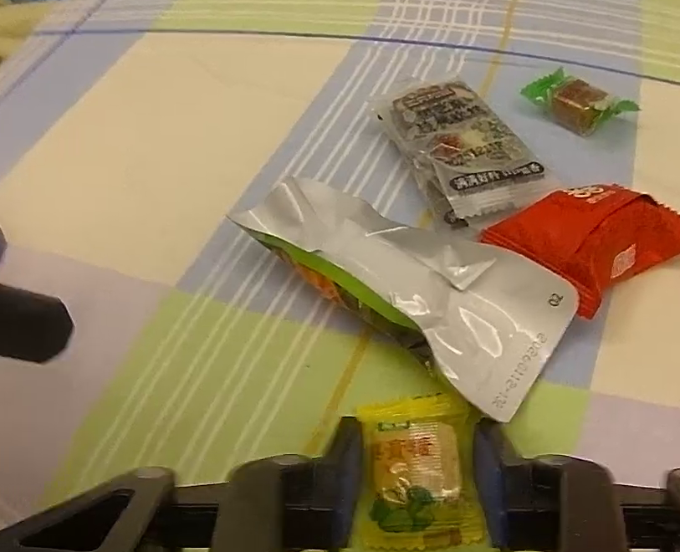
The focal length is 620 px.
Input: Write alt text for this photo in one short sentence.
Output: A black gripper reaches a yellow-wrapped candy, with other packaged snacks lying nearby on a plaid cloth.
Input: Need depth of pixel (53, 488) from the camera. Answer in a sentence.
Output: The depth at pixel (53, 488) is 0.182 m.
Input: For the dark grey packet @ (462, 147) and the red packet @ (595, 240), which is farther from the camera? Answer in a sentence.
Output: Given the dark grey packet @ (462, 147) and the red packet @ (595, 240), the farther one from the lens is the dark grey packet.
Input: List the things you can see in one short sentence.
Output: There is a silver pouch, a red packet, a clear packet with dark contents, a green-wrapped candy, a yellow-wrapped candy and parts of a black gripper.
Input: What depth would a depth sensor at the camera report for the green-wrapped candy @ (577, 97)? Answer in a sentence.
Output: The camera sees the green-wrapped candy @ (577, 97) at a depth of 0.241 m.
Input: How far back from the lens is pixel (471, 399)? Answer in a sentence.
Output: The depth of pixel (471, 399) is 0.160 m.
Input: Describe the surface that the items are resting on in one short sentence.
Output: They are on a plaid cloth in blue, green, cream and pale purple, with white and yellow stripes.
